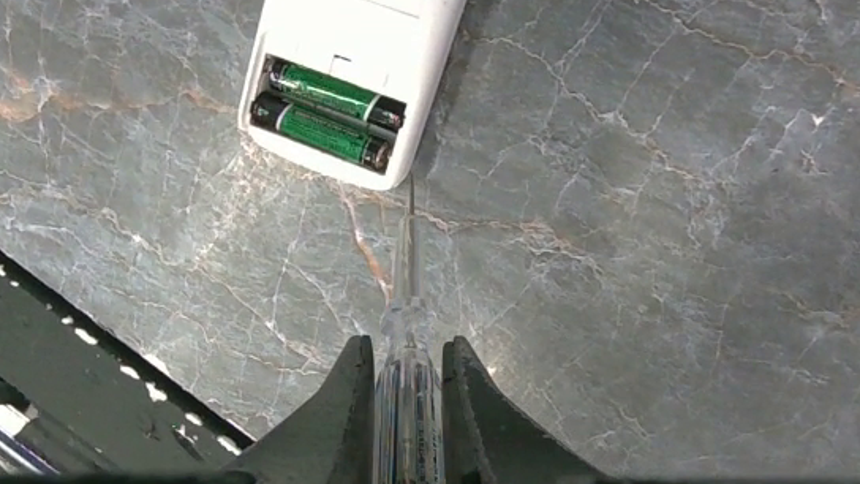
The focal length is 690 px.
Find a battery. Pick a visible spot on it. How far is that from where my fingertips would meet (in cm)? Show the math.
Where the fingertips would meet: at (412, 350), depth ≈ 15.0 cm
Battery: at (286, 119), depth ≈ 20.0 cm
Ahead = object depth - fingertip depth = 20.0 - 15.0 = 5.0 cm
Right of the fingertips ≈ -3.7 cm
Down from the fingertips ≈ -6.2 cm
Straight-line distance = √(ahead² + right² + down²) = √(5.0² + (-3.7)² + (-6.2)²) = 8.8 cm
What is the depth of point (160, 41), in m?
0.218
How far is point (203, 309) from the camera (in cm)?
23.8
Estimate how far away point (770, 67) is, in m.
0.187
